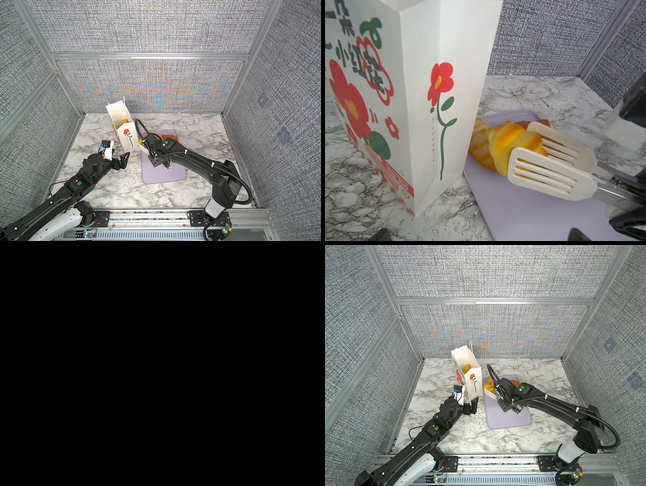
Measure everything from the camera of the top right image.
what's the forward distance to the golden toy croissant seen at (510,143) from the fingertips along the gripper's axis 120 millimetres
Quick one: is the golden toy croissant seen at (510,143) leftward of the tool tip? nope
